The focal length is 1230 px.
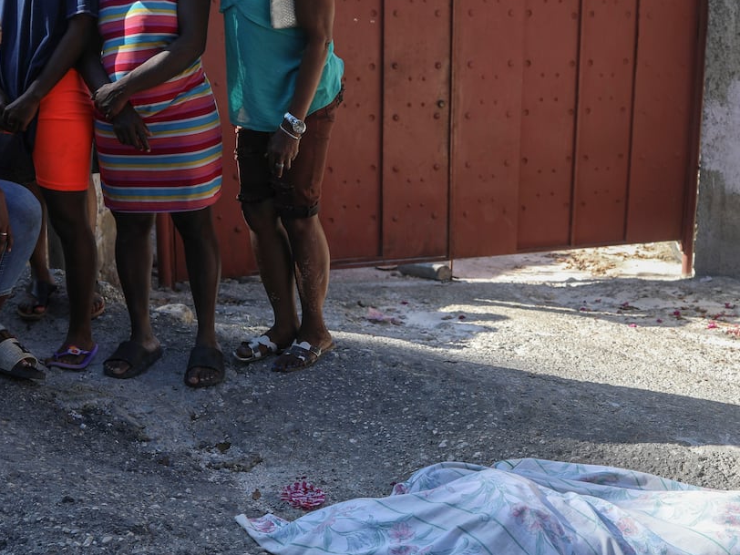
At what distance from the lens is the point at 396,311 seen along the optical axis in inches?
255

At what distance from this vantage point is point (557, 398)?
183 inches

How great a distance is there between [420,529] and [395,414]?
1.10 m

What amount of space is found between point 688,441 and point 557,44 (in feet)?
11.7

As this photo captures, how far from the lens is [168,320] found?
513 cm

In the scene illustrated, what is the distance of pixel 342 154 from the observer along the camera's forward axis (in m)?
6.94

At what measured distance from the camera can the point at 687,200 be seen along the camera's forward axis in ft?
25.4

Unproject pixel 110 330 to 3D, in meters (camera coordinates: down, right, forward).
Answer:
(0.21, -1.00, 4.89)

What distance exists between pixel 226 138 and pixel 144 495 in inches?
129

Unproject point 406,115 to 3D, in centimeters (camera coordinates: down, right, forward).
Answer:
(-92, 21, 699)

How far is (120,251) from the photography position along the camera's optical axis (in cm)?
443

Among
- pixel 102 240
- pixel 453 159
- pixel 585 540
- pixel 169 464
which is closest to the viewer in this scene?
pixel 585 540

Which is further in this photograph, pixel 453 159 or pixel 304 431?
pixel 453 159

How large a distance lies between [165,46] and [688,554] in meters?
2.43

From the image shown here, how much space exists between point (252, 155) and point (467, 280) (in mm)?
3149

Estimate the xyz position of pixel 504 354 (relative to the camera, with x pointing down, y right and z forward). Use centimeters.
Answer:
(35, 62, 561)

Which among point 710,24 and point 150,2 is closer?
point 150,2

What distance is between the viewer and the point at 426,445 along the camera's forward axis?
417cm

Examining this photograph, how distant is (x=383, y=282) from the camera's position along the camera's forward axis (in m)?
7.09

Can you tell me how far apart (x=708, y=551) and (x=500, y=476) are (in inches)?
26.2

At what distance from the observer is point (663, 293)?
714 centimetres

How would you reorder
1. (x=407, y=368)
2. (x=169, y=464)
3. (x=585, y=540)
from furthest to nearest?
1. (x=407, y=368)
2. (x=169, y=464)
3. (x=585, y=540)

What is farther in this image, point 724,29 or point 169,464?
point 724,29
